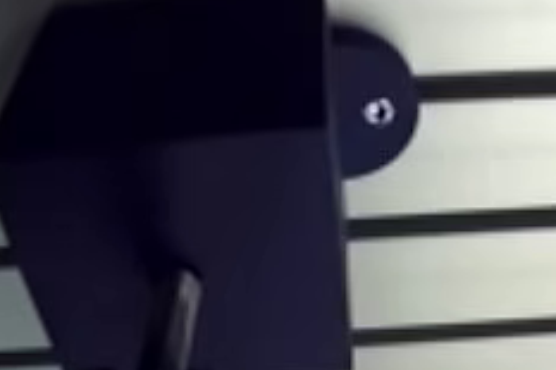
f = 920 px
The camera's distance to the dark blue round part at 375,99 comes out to 23.9 cm.
